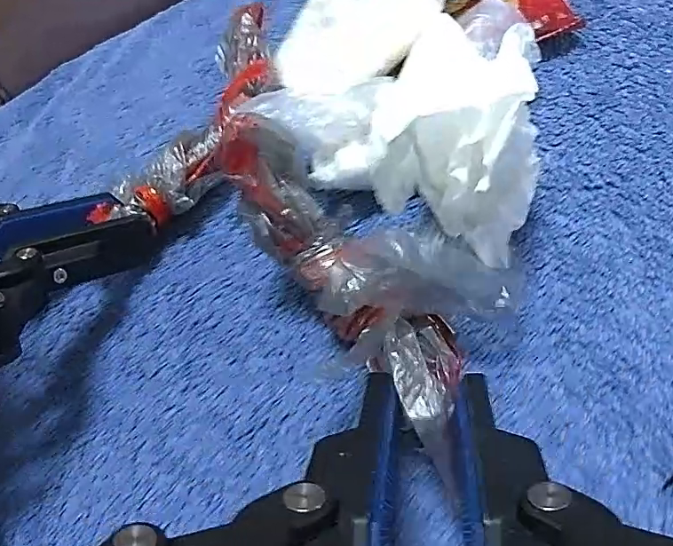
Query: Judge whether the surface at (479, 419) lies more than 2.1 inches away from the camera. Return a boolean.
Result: true
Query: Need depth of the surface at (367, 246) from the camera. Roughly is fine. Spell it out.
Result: six inches
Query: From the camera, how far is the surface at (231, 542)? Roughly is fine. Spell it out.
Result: three inches
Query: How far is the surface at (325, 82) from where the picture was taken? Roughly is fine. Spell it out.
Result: eight inches
